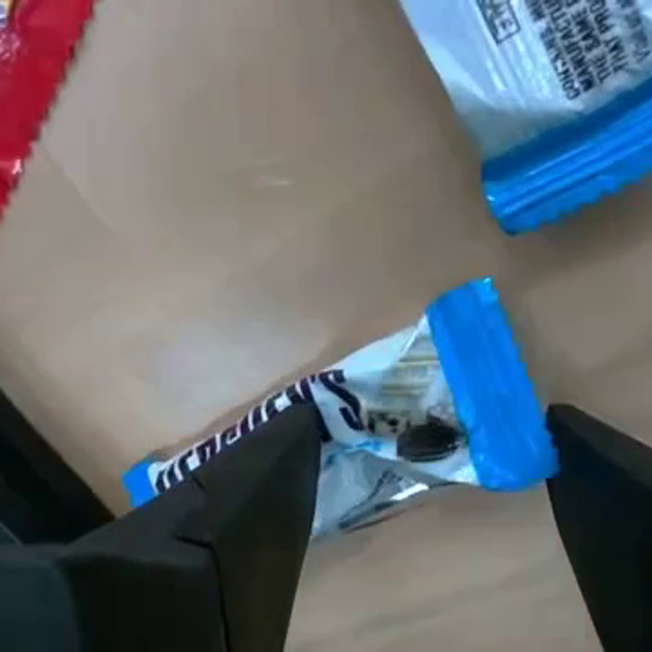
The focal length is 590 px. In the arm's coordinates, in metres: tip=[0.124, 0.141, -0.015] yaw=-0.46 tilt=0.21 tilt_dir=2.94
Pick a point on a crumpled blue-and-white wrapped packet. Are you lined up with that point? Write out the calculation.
Crumpled blue-and-white wrapped packet: pixel (345, 426)
Spot straight below the gripper: (440, 433)
Error right in the image ≈ -0.017 m
Error up in the image ≈ 0.004 m
Image right, in the arm's axes = (cos(yaw), sin(yaw)) = (cos(-0.46), sin(-0.46)) = (0.896, -0.444)
Image up, in the arm's axes = (-sin(yaw), cos(yaw)) = (0.444, 0.896)
Move = error right * image right + error up * image up = -0.017 * (0.896, -0.444) + 0.004 * (0.444, 0.896) = (-0.013, 0.011) m
Goal = tip + move = (0.124, 0.141) + (-0.013, 0.011) = (0.111, 0.152) m
Length of the move = sqrt((-0.013)^2 + 0.011^2) = 0.017 m
Lined up (within 0.02 m)? 0.017 < 0.02, so yes
